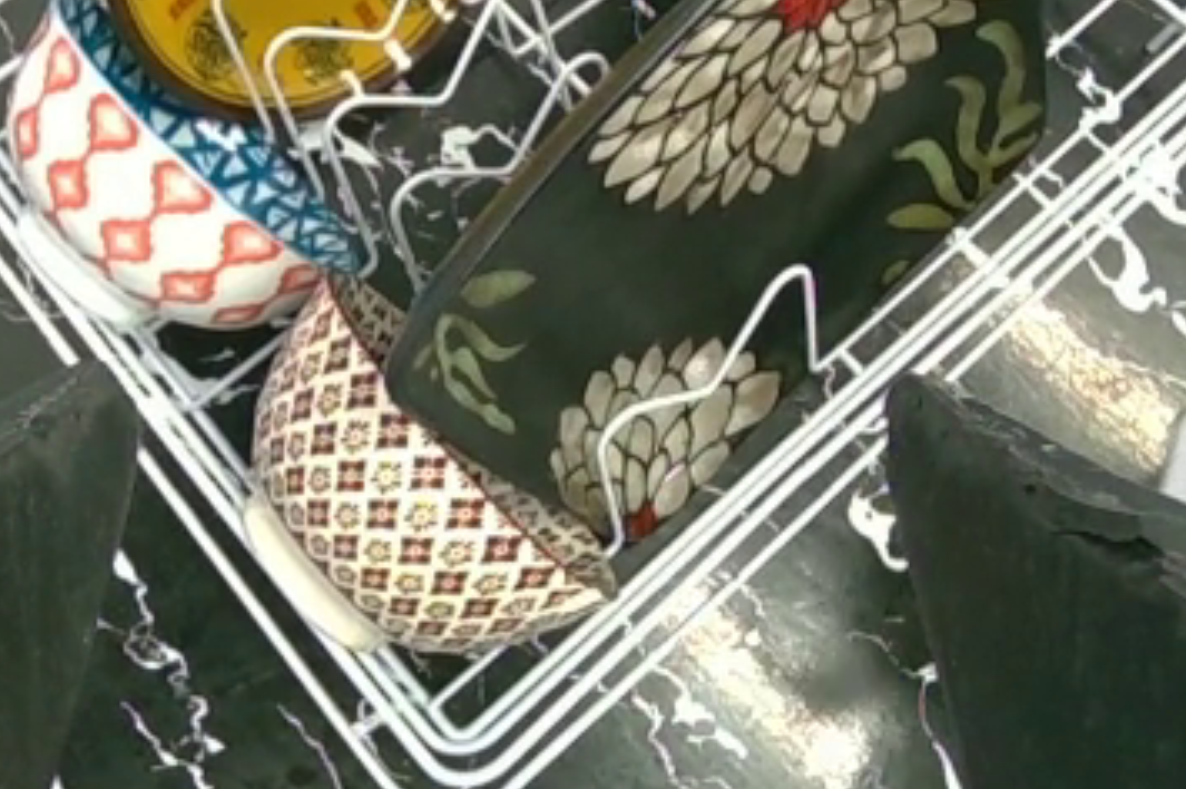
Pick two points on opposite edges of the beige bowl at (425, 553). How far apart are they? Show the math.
Actual size ≈ 8.9 cm
Edges: (270, 374), (507, 642)
Size in pixels = √((507 - 270)² + (642 - 374)²) = 358 px
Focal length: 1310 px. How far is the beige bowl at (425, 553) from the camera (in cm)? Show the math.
Distance = focal length × actual size / size in pixels = 1310 × 8.9 / 358 = 32.6 cm
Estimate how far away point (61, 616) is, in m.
0.12
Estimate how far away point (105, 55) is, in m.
0.41
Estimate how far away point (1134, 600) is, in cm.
9.1
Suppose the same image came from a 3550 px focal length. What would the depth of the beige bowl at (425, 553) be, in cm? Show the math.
Distance = focal length × actual size / size in pixels = 3550 × 8.9 / 358 = 88.3 cm
